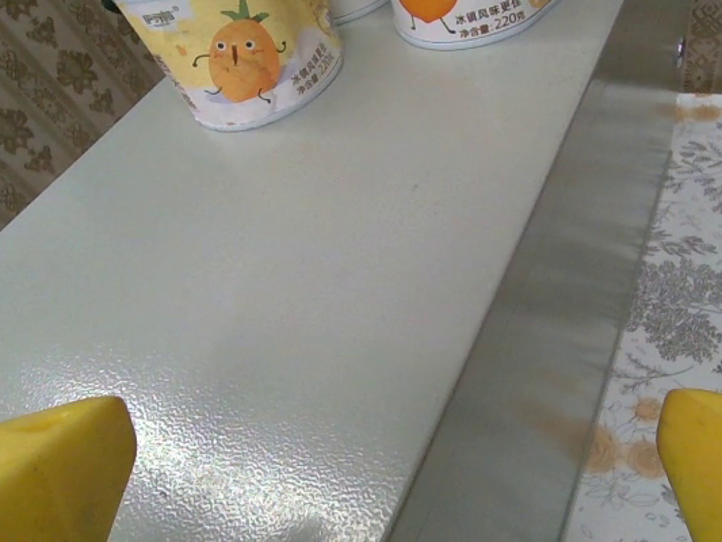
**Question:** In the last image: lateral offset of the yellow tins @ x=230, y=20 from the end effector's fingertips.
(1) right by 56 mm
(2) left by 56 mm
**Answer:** (2)

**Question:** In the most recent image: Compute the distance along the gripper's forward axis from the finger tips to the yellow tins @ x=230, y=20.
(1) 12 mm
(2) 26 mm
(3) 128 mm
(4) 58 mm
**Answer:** (3)

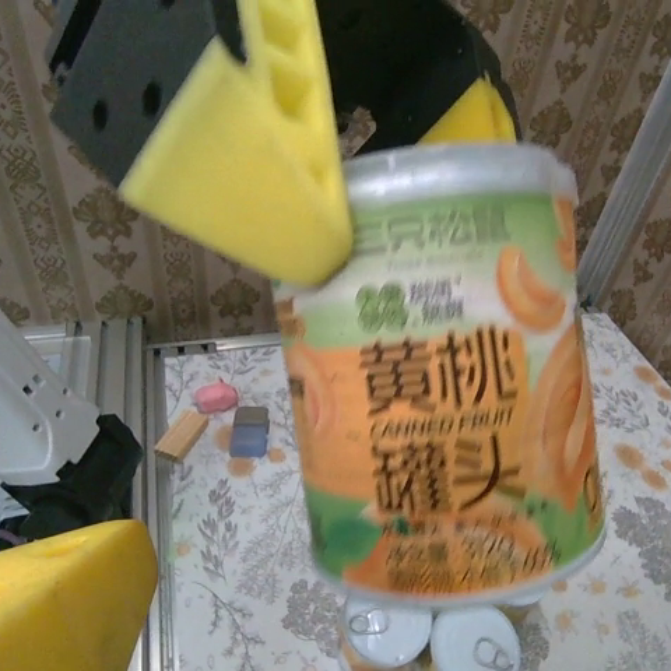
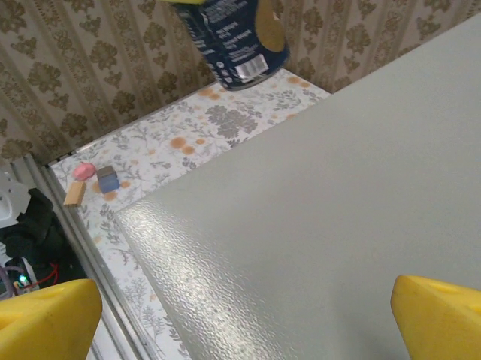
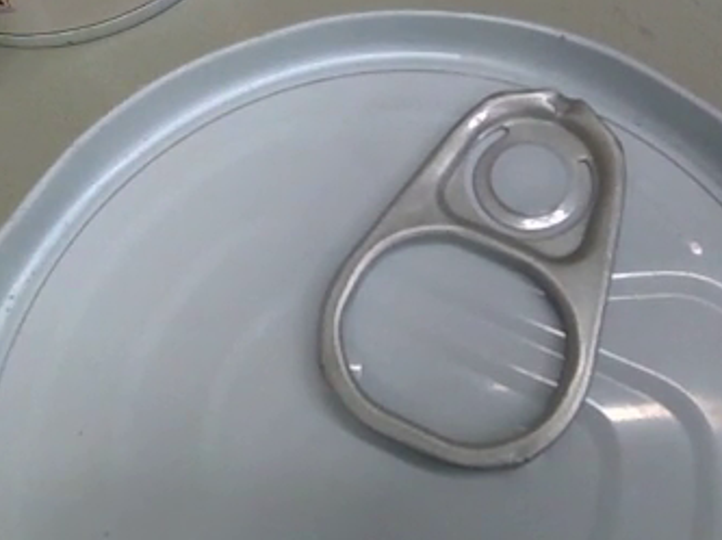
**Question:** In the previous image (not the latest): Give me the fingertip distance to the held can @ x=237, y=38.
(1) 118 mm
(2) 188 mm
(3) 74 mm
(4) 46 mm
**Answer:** (2)

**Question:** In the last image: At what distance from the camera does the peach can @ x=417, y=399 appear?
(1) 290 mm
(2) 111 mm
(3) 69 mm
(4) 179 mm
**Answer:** (3)

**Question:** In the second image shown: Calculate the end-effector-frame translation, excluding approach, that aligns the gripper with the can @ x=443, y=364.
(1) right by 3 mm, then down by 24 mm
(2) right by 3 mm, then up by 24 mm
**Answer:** (2)

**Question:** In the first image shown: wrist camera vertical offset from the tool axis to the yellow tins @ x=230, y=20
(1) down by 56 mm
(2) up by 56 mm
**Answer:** (2)

